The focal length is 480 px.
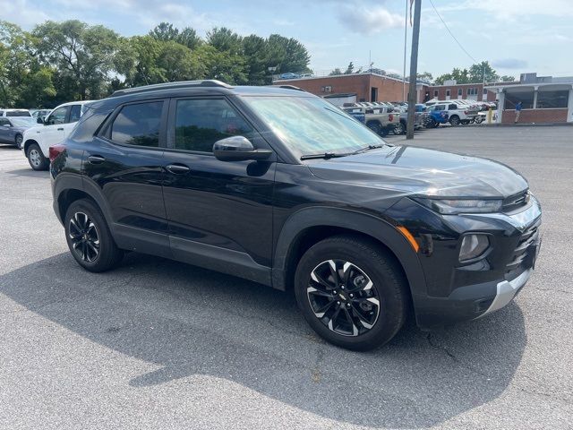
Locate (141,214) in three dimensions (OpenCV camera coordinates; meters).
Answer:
(-1.33, 0.00, 4.46)

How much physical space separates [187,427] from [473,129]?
34.4m

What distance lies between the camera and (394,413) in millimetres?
2719

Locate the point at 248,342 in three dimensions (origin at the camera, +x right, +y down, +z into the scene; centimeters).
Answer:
(-28, 94, 354)

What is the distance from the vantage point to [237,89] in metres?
4.06

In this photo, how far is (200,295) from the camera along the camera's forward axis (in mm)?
4438

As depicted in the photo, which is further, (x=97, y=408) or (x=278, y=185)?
(x=278, y=185)

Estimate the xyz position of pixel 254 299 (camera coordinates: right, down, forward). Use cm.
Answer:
(-28, 76, 431)

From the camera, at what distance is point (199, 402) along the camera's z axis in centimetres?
286

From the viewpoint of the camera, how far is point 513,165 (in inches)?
528

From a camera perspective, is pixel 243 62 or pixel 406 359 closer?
pixel 406 359

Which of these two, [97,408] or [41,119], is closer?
[97,408]

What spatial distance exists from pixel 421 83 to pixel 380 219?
77.4 m

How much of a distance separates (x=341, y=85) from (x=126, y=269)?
5717 centimetres

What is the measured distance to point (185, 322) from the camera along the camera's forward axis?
391 cm

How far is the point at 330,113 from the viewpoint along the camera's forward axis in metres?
4.52

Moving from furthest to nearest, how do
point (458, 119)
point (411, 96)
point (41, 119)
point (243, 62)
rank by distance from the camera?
1. point (243, 62)
2. point (458, 119)
3. point (411, 96)
4. point (41, 119)

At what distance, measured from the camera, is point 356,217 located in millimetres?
3154

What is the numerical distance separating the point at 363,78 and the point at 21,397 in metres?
58.2

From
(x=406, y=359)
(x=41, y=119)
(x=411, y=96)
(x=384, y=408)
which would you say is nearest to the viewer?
(x=384, y=408)

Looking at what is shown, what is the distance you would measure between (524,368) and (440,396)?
67 cm

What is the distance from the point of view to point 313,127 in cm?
406

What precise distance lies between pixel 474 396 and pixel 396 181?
138 cm
